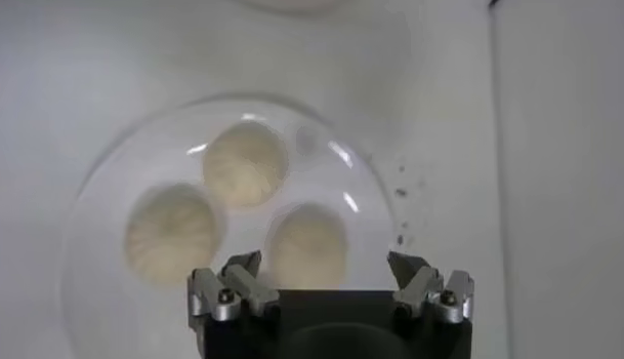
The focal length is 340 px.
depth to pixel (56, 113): 307mm
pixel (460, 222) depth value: 386mm
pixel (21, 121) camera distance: 300mm
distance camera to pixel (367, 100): 378mm
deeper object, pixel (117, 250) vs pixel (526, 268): Pixel (526, 268)
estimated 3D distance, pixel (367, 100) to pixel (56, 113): 309mm
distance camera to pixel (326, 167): 348mm
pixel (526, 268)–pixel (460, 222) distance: 100mm
